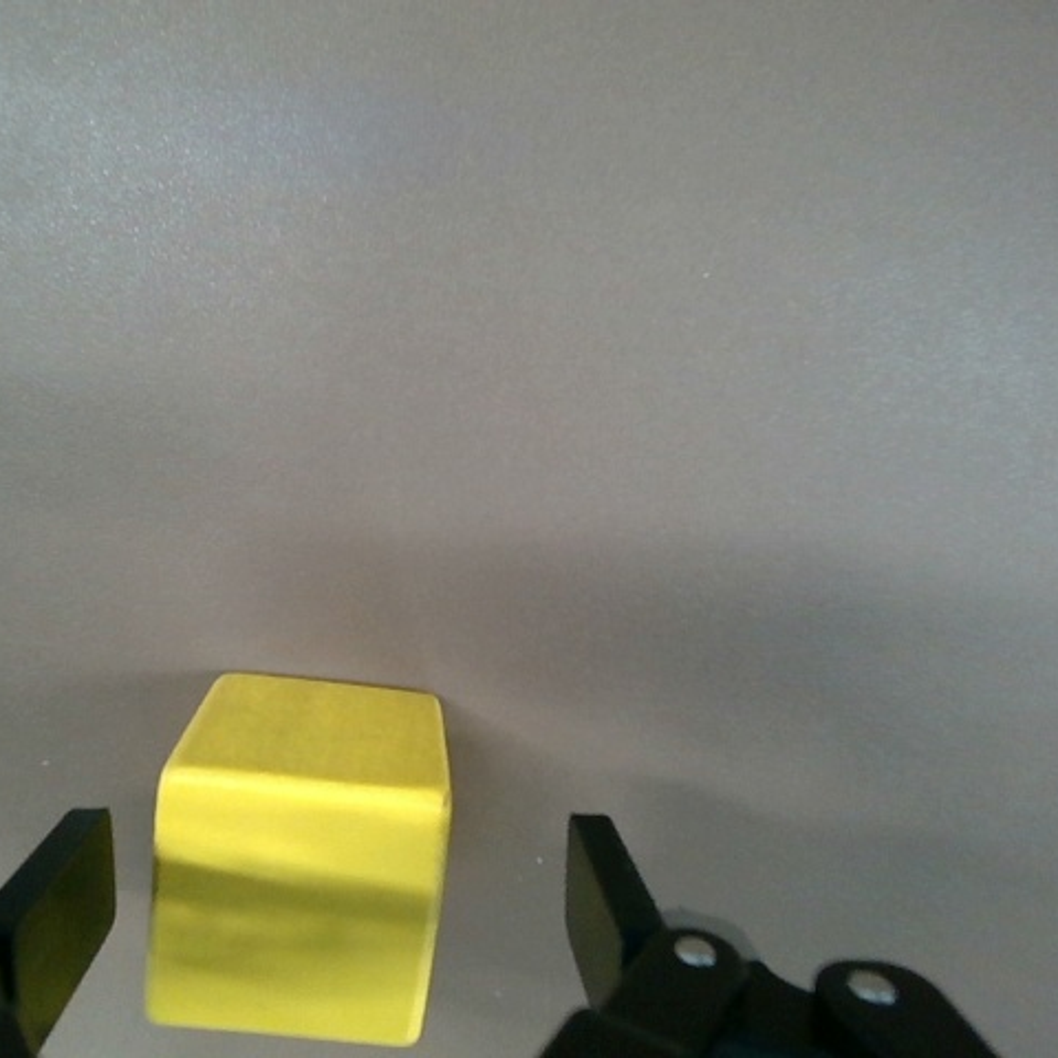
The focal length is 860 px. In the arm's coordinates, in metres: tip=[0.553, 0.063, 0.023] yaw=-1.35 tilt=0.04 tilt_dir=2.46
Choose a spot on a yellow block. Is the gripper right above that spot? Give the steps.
Yellow block: pixel (300, 882)
Going straight down, the gripper lands at: (348, 842)
Offset right in the image ≈ -0.006 m
Offset up in the image ≈ 0.005 m (measured in the arm's xy plane; from this camera angle, the point appears below the landing spot)
Image right, in the arm's axes = (cos(yaw), sin(yaw)) = (cos(-1.35), sin(-1.35)) = (0.219, -0.976)
Image up, in the arm's axes = (-sin(yaw), cos(yaw)) = (0.976, 0.219)
Move = offset right × image right + offset up × image up = -0.006 × (0.219, -0.976) + 0.005 × (0.976, 0.219) = (0.004, 0.007) m
Target = tip + move = (0.553, 0.063) + (0.004, 0.007) = (0.557, 0.070) m
Length of the move = √(0.004² + 0.007²) = 0.008 m
Lined up (within 0.02 m)? 0.008 < 0.02, so yes
